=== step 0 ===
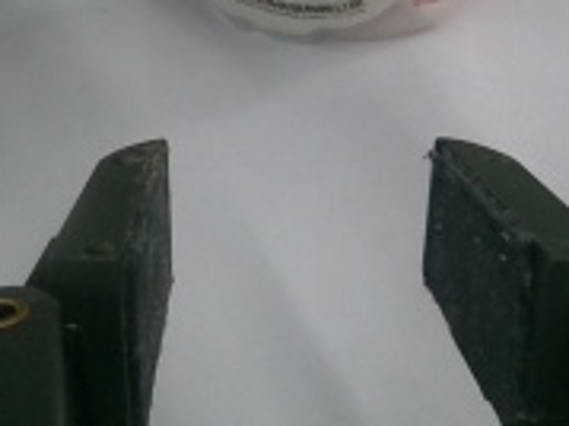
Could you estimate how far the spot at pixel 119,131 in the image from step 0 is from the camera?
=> 241mm
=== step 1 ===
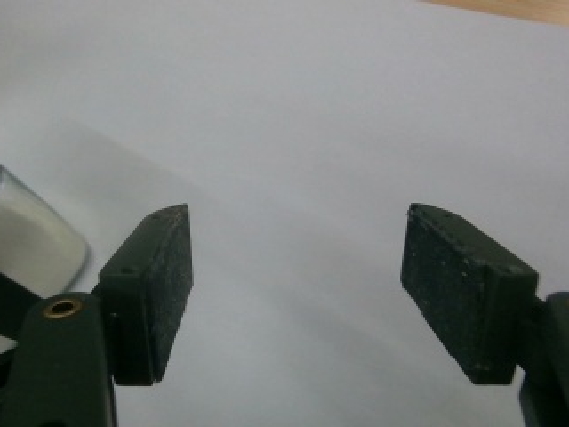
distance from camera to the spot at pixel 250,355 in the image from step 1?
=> 153mm
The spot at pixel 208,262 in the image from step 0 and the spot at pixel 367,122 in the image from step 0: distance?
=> 68mm
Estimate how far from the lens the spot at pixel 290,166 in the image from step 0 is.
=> 221mm
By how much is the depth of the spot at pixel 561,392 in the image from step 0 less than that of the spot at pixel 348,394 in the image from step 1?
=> 62mm
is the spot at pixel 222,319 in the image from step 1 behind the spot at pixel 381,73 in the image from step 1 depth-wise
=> no
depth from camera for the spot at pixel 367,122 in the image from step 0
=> 224mm
